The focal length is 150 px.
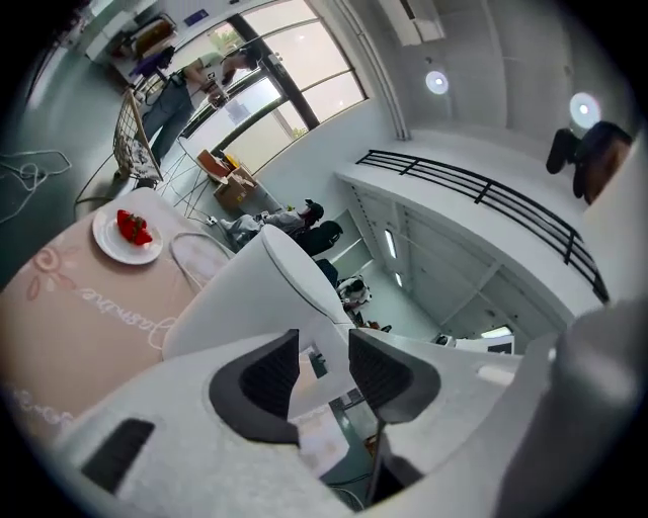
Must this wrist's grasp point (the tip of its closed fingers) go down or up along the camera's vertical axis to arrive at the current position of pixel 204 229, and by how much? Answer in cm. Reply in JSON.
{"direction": "up", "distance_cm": 35.9}

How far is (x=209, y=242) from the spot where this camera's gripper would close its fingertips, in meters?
0.490

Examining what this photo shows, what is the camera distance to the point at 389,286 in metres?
5.527

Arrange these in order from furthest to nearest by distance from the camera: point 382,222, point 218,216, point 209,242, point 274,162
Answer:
point 382,222
point 274,162
point 218,216
point 209,242

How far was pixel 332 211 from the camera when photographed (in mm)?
4370

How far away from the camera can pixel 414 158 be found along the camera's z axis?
9.408ft

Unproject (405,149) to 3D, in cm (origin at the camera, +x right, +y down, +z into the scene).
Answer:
(211.4, -276.7, 324.7)

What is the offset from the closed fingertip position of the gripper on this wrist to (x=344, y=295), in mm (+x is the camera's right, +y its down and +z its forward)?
(275, 518, 1968)

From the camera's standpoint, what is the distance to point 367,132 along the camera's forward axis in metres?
3.358

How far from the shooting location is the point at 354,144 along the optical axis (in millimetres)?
3467

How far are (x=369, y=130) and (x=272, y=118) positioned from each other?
8.098 ft

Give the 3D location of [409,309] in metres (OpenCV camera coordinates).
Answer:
(3.024, 1.928, 4.865)

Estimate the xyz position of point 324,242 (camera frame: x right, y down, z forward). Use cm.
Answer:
(0.1, -12.4, 148.0)

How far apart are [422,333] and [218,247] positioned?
5.952m

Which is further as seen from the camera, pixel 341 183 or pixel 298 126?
pixel 341 183

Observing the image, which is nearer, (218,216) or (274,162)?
(218,216)

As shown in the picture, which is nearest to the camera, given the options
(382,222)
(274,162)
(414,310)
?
(274,162)

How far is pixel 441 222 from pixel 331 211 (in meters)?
2.985

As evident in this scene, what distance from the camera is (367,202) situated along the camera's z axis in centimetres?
396.1

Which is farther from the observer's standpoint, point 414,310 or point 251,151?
point 414,310

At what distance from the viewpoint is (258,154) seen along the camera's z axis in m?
3.097

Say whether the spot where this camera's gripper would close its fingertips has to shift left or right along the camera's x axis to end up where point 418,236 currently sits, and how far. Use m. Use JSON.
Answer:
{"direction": "right", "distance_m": 2.058}

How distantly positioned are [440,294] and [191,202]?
5524 mm

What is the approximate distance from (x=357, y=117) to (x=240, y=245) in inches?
160.34

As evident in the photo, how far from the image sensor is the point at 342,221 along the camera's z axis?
4.618m

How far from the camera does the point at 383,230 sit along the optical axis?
13.686ft

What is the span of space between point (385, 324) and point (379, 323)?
22.0 cm
